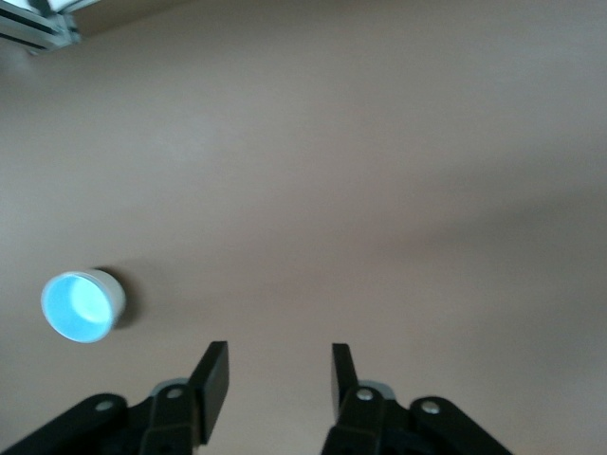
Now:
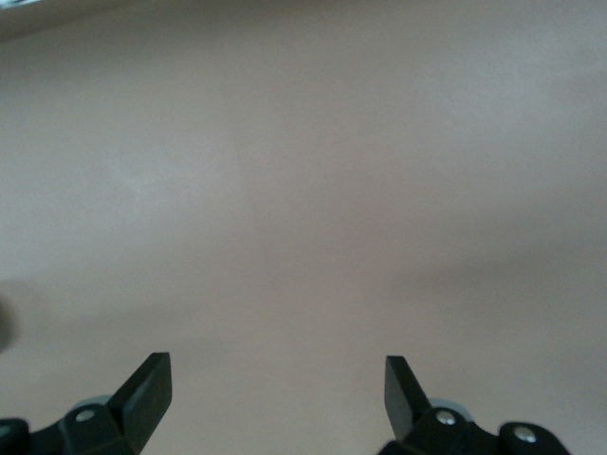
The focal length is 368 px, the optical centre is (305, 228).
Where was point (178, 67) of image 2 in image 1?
[305, 44]
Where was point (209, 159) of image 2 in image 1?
[334, 139]
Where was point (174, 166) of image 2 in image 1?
[298, 146]
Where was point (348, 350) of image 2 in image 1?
[466, 327]
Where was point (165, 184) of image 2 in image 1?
[289, 165]
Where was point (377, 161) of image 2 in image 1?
[511, 140]
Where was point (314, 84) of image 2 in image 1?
[448, 59]
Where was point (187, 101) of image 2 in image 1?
[313, 80]
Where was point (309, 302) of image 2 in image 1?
[430, 281]
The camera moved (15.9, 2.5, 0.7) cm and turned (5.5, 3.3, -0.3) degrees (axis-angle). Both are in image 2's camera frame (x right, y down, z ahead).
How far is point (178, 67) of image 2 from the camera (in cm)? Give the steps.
In image 1: (305, 44)
Lens distortion: small
With the camera's turn undone = (305, 44) rotated by (-5.5, -3.3, 0.3) degrees = (285, 86)
Disparity in x = 285 - 178 = 107 px
Pixels from centre = 285 - 305 = -20 px
Depth = (focal length × move right - pixels from centre × move ahead) / disparity = (368 × 15.9 - (-20) × 0.7) / 107 = (5851.2 - (-14)) / 107 = 5865.2 / 107 = 54.8 cm
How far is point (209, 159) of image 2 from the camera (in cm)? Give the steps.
In image 1: (334, 139)
Lens distortion: small
With the camera's turn undone = (334, 139) rotated by (-5.5, -3.3, 0.3) degrees = (313, 176)
Disparity in x = 313 - 209 = 104 px
Pixels from centre = 313 - 305 = 8 px
Depth = (focal length × move right - pixels from centre × move ahead) / disparity = (368 × 15.9 - 8 × 0.7) / 104 = (5851.2 - 5.6) / 104 = 5845.6 / 104 = 56.2 cm
